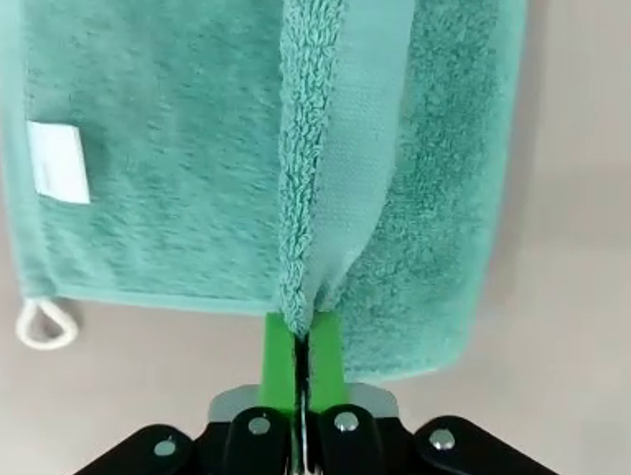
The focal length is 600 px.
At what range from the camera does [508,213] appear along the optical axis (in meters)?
0.23

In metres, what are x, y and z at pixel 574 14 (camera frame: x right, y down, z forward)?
(0.095, -0.080, 0.194)

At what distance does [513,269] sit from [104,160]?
172 millimetres

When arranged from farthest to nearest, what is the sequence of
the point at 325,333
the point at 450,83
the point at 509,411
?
1. the point at 509,411
2. the point at 450,83
3. the point at 325,333

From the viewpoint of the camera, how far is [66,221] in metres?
0.24

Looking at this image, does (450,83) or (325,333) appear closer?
(325,333)

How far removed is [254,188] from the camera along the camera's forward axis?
0.23 meters

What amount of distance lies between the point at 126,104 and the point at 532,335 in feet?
0.64

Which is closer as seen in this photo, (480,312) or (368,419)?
(368,419)

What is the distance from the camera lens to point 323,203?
145mm

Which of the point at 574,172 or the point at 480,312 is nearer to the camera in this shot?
the point at 574,172

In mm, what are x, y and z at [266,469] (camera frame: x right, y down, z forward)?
(-8, 39, 94)

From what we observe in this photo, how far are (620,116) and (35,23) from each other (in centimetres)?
23.3

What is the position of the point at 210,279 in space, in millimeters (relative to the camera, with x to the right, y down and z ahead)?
(-44, 18, 249)

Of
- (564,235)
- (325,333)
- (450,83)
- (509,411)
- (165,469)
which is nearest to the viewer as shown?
(165,469)

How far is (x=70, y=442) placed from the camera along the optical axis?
302 millimetres

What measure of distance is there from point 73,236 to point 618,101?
0.23 metres

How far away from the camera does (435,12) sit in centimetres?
19.0

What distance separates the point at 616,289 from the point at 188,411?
0.679 ft

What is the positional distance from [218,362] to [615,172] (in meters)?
0.19

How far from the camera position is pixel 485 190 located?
0.713 feet

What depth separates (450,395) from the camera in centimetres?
26.5

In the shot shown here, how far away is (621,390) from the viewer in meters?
0.26
